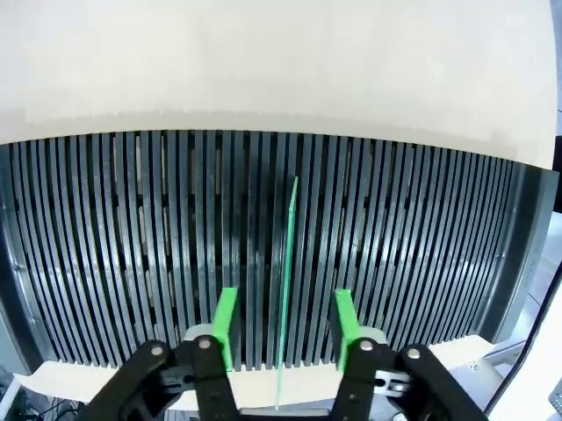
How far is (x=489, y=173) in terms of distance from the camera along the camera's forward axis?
215 millimetres

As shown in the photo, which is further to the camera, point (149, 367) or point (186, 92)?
point (186, 92)

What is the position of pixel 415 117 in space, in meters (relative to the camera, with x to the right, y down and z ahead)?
(0.102, -0.076, 0.214)

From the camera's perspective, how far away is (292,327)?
0.731ft

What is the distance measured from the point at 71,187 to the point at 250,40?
0.485ft

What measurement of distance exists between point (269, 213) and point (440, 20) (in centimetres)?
20.5

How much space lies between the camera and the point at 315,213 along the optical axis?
0.198m

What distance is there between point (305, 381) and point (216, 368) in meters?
0.215

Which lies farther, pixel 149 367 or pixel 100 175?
pixel 100 175

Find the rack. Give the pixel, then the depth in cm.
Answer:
[132,263], 18.6 cm

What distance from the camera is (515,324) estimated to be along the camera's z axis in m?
0.248

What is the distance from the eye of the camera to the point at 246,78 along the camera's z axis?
187mm

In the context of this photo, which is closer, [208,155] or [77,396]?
[208,155]

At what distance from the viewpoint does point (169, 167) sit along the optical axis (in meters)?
0.173

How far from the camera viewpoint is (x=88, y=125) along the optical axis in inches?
6.93

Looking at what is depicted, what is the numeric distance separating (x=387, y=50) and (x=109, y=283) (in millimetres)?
253

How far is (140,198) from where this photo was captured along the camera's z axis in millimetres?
180

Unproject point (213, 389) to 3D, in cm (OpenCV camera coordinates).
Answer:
(-2.0, 5.0, 8.1)
